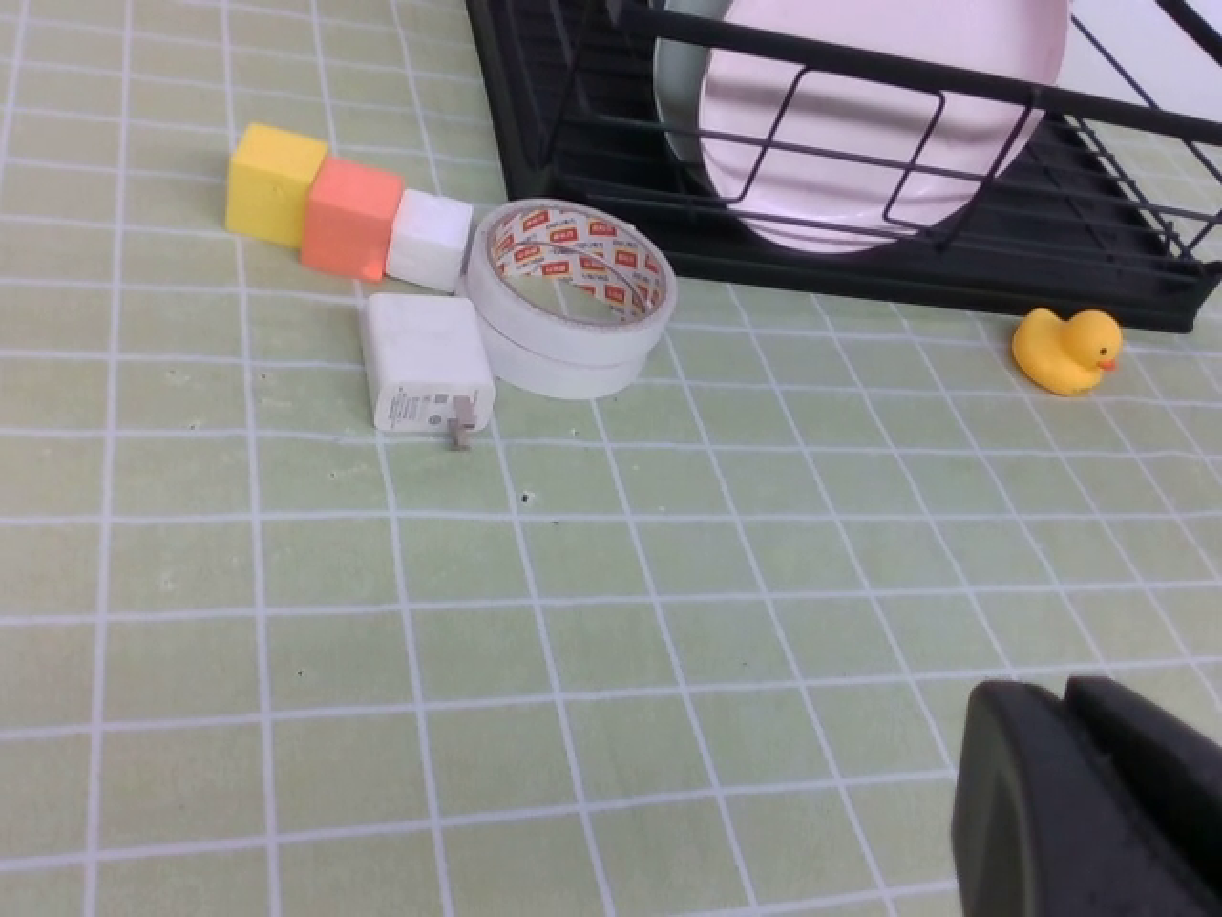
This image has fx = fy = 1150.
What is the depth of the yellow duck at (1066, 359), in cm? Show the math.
Physical span ≈ 3.7 cm
Edge pixels: (1065, 394), (1068, 322)
Apparent span = √((1068 - 1065)² + (394 - 322)²) = 72 px
Distance = focal length × physical span / apparent span = 1150 × 3.7 / 72 = 59.1 cm
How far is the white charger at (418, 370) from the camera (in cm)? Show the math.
Physical span ≈ 4.8 cm
Edge pixels: (367, 370), (491, 370)
Apparent span = 491 - 367 = 124 px
Distance = focal length × physical span / apparent span = 1150 × 4.8 / 124 = 44.5 cm
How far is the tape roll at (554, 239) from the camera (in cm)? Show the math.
Physical span ≈ 8.9 cm
Edge pixels: (472, 247), (667, 320)
Apparent span = √((667 - 472)² + (320 - 247)²) = 208 px
Distance = focal length × physical span / apparent span = 1150 × 8.9 / 208 = 49.2 cm
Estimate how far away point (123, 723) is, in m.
0.34
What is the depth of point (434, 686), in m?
0.38
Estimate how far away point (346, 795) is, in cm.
34.8
